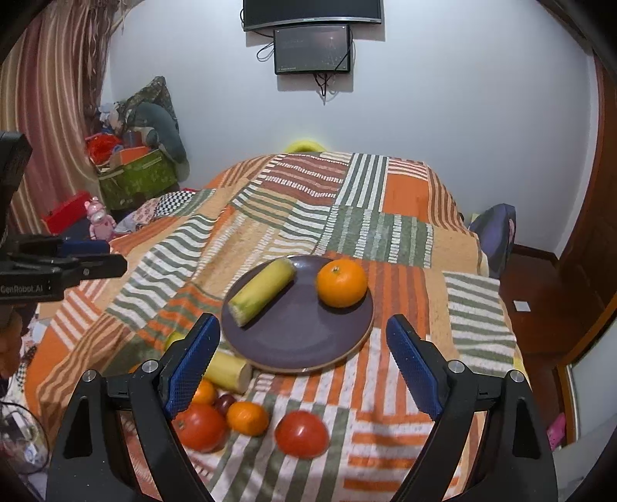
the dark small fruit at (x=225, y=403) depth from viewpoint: 18.6 cm
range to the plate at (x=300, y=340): 26.0 cm
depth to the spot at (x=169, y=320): 28.3 cm
